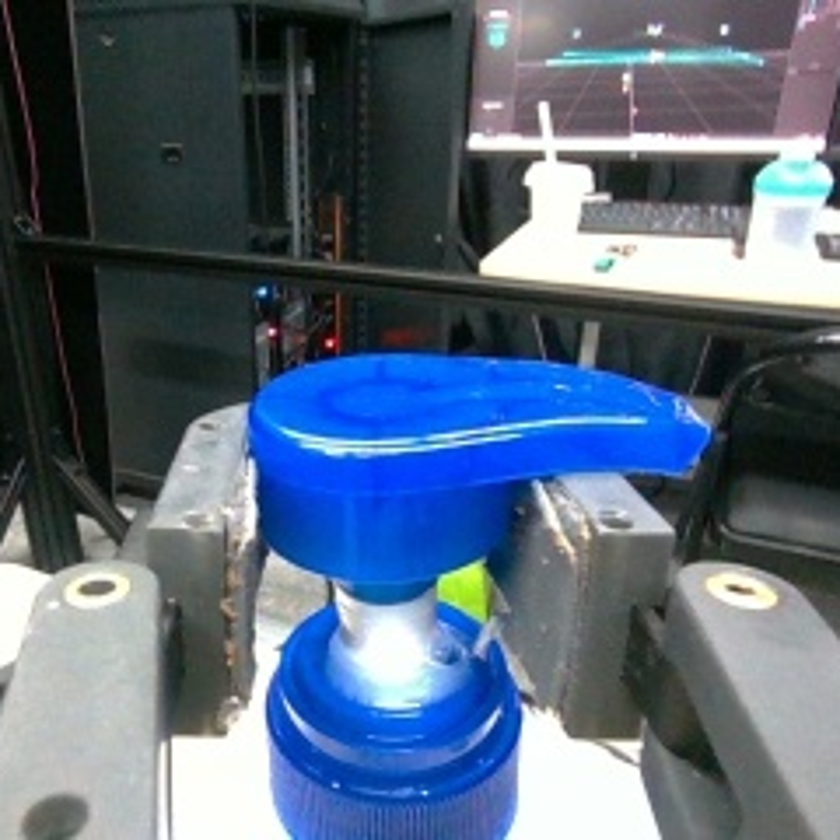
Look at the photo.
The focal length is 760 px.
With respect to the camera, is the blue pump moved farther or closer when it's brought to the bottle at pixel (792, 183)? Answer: farther
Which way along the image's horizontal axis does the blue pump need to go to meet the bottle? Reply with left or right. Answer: right
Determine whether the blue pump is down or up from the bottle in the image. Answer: down
